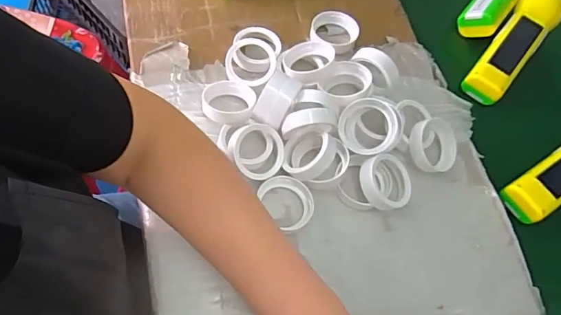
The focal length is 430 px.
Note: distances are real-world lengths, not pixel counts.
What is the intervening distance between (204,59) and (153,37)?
0.065 m

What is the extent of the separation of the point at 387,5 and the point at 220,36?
8.01 inches

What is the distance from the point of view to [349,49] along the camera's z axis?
1.601 feet

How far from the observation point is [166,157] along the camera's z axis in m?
0.306

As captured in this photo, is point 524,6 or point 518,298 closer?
point 518,298

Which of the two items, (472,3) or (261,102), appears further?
(472,3)

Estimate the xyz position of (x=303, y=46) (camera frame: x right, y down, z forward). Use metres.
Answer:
(0.021, -0.116, 0.462)

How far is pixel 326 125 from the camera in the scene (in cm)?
40.6

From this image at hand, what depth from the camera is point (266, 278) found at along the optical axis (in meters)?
0.298

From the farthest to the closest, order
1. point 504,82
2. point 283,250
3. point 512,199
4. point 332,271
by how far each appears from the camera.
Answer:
point 504,82 → point 512,199 → point 332,271 → point 283,250

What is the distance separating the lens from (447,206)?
1.396ft

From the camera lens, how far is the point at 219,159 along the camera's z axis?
1.106ft

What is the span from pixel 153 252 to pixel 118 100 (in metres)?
0.147

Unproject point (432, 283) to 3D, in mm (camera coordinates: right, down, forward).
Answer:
(132, 111, 390)

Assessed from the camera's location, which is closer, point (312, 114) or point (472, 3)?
point (312, 114)

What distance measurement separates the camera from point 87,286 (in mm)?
202

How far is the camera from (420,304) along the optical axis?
14.95 inches

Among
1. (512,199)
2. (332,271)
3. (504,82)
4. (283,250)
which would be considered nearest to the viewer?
(283,250)

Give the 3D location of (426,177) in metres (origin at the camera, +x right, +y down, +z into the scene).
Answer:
(0.140, 0.020, 0.439)

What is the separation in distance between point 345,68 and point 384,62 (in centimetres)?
3.8

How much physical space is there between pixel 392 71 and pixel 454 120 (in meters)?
0.088

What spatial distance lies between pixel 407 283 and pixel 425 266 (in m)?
0.024

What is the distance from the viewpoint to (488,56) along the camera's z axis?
486 millimetres
